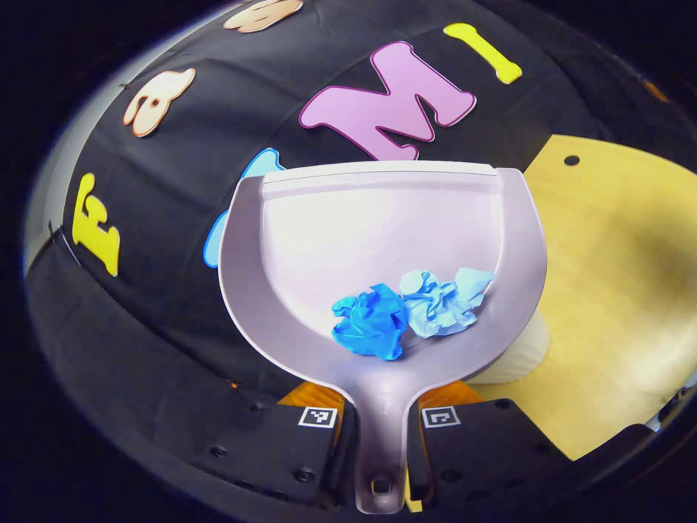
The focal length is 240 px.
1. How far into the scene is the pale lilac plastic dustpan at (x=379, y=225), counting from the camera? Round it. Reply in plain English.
6 inches from the camera.
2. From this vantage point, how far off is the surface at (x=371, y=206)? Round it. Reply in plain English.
Depth: 6 inches.
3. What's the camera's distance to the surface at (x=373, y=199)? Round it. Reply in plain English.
That's 6 inches.
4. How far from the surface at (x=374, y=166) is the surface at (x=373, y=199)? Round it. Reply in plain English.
approx 1 inch
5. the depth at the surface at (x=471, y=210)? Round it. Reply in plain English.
Maybe 6 inches.
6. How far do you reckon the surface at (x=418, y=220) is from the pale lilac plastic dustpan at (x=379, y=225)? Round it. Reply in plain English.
Estimated: 1 inch.
